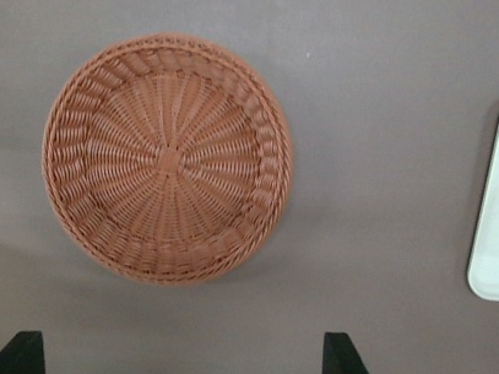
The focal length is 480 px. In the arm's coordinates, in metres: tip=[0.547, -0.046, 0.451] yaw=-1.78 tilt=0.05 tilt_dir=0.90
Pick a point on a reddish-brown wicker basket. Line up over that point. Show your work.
Reddish-brown wicker basket: pixel (168, 162)
Where the gripper would land: (228, 179)
Offset right in the picture ~ -0.074 m
Offset up in the picture ~ 0.022 m
Picture right, in the arm's axes = (cos(yaw), sin(yaw)) = (cos(-1.78), sin(-1.78)) = (-0.208, -0.978)
Picture up, in the arm's axes = (-sin(yaw), cos(yaw)) = (0.978, -0.208)
Move = offset right * picture right + offset up * picture up = -0.074 * (-0.208, -0.978) + 0.022 * (0.978, -0.208) = (0.037, 0.068) m
Target = tip + move = (0.547, -0.046) + (0.037, 0.068) = (0.584, 0.022) m
Distance to move = sqrt(0.037**2 + 0.068**2) = 0.077 m
Lined up to begin with (within 0.02 m)? 0.077 >= 0.02, so no
